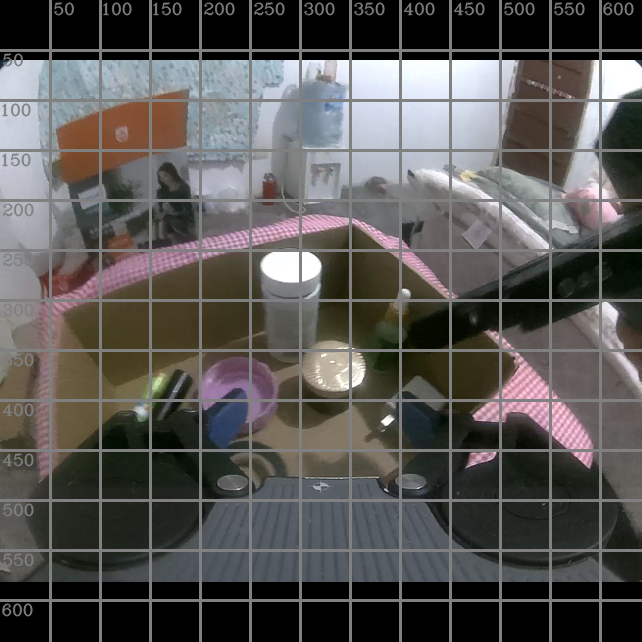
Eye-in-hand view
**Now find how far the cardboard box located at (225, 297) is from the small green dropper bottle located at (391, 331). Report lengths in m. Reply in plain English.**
Straight-line distance, the small green dropper bottle located at (391, 331) to the cardboard box located at (225, 297): 0.159 metres.

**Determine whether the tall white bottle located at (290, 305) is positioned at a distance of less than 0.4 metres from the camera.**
Yes

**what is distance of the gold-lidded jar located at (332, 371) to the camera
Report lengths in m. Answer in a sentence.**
The gold-lidded jar located at (332, 371) is at a depth of 0.255 metres.

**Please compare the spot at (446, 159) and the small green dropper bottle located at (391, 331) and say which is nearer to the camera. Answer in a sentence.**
In the comparison between the spot at (446, 159) and the small green dropper bottle located at (391, 331), the closer to the camera is the small green dropper bottle located at (391, 331).

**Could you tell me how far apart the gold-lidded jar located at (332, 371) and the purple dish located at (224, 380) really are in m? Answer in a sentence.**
As the crow flies, the gold-lidded jar located at (332, 371) to the purple dish located at (224, 380) is 0.103 metres.

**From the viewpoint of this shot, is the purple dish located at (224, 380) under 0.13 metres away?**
No

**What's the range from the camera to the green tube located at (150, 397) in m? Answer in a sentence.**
The range from the camera to the green tube located at (150, 397) is 0.240 metres.

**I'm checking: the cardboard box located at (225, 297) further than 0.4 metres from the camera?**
No

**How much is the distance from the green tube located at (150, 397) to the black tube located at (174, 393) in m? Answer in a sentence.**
Measured in 3D, the distance from the green tube located at (150, 397) to the black tube located at (174, 393) is 0.025 metres.

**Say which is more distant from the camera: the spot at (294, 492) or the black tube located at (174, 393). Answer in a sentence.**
Looking at the spot at (294, 492) and the black tube located at (174, 393), the one further back is the black tube located at (174, 393).

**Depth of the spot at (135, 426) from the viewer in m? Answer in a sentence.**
Seen from the camera, the spot at (135, 426) lies at a depth of 0.079 metres.

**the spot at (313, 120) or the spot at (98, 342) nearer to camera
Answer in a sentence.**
Measured from the camera, the closer of the spot at (313, 120) and the spot at (98, 342) is the spot at (98, 342).

